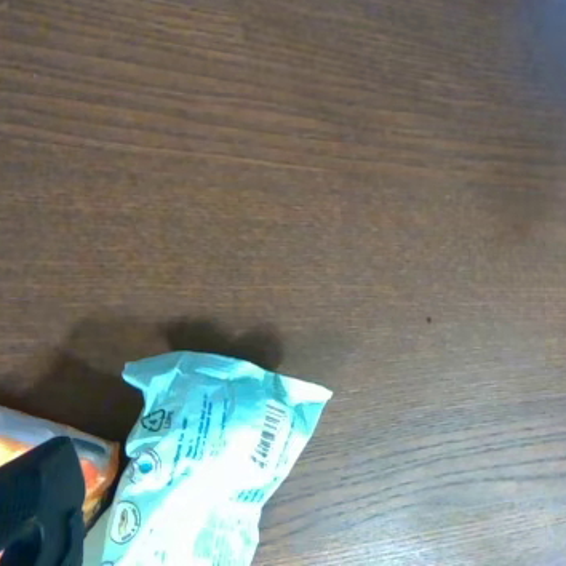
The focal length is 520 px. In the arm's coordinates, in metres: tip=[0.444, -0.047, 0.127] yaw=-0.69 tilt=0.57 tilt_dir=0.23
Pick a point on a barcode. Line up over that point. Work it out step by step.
Barcode: at (274, 411)
Where the gripper would land: (232, 360)
Error right in the image ≈ 0.014 m
Error up in the image ≈ -0.018 m
Image right, in the arm's axes = (cos(yaw), sin(yaw)) = (cos(-0.69), sin(-0.69)) = (0.771, -0.637)
Image up, in the arm's axes = (-sin(yaw), cos(yaw)) = (0.637, 0.771)
Move = error right · image right + error up · image up = 0.014 · (0.771, -0.637) + (-0.018) · (0.637, 0.771) = (-0.001, -0.023) m
New position = tip + move = (0.444, -0.047) + (-0.001, -0.023) = (0.443, -0.070) m
Length of the move = √((-0.001)² + (-0.023)²) = 0.023 m
Lined up already (within 0.02 m)? 0.023 ≥ 0.02, so no
